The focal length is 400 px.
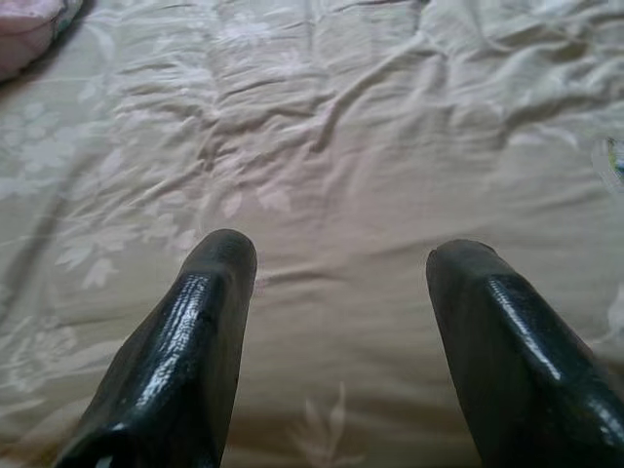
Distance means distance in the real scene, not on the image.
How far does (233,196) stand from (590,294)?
310 mm

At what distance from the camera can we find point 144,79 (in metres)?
0.500

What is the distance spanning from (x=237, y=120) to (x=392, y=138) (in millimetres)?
173

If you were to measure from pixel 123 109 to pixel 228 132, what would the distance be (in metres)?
0.146

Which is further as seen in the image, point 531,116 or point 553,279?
point 531,116

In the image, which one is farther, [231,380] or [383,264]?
[383,264]

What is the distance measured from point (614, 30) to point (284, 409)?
541mm

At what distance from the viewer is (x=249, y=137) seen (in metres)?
0.422

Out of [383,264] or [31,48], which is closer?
[383,264]

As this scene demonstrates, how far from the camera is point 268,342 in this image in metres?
0.301

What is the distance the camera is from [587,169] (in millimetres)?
347

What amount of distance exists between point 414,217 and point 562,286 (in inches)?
4.87

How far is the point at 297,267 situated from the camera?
1.090ft

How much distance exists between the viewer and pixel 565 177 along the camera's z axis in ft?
1.133

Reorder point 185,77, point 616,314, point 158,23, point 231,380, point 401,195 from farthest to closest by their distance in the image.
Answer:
point 158,23 > point 185,77 > point 401,195 > point 616,314 > point 231,380

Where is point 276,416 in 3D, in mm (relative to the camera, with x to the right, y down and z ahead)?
(-25, 132, 283)

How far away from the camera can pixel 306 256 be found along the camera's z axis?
337 millimetres

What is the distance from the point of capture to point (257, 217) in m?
0.365

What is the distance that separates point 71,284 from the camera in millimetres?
350

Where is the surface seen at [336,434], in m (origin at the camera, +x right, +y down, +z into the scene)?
(0.019, 0.143, 0.280)

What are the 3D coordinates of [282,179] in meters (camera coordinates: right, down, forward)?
(-0.028, -0.053, 0.385)

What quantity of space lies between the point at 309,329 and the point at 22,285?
266mm

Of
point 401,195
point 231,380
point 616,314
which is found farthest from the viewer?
point 401,195
